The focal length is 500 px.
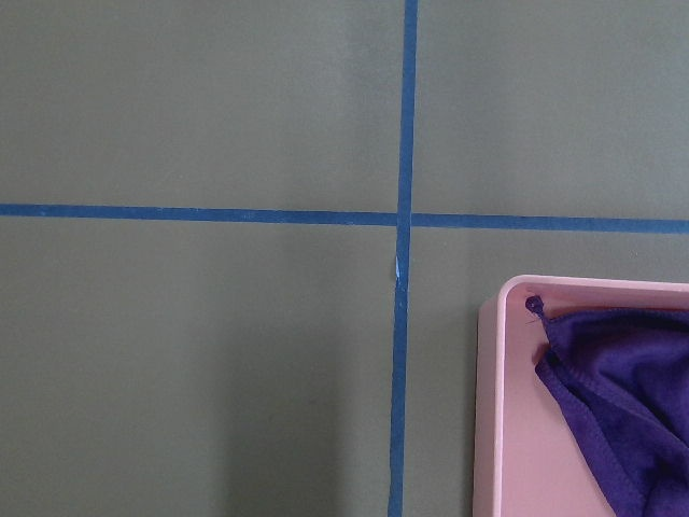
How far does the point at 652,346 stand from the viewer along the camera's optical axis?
0.329m

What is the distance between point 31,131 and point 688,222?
0.519m

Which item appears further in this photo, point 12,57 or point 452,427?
point 12,57

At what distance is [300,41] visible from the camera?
40.0 cm

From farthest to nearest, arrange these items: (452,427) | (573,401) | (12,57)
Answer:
(12,57) > (452,427) > (573,401)

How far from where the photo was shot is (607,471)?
338 millimetres

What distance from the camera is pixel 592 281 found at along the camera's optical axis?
26.8cm

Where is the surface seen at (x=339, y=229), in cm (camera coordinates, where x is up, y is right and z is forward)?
(2.1, -0.4, 38.2)

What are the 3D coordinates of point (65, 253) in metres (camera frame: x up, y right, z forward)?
(0.002, -0.223, 0.395)

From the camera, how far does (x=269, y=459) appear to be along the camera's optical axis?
1.204 feet

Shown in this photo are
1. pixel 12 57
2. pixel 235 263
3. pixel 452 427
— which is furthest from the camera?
pixel 12 57

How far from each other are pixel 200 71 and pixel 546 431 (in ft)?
1.254

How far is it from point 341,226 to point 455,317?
10.9 cm

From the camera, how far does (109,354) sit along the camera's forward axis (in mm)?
383

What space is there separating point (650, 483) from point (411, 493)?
0.531 ft

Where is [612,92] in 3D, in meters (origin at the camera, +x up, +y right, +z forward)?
(0.125, 0.204, 0.377)

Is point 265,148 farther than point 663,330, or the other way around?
point 265,148

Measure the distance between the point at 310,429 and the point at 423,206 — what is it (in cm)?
18.7

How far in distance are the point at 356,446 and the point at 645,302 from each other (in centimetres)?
21.8

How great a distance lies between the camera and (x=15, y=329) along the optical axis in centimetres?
39.1

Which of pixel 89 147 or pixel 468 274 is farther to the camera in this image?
pixel 89 147

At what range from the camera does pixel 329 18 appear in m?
0.400

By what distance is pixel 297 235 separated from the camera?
1.258 feet
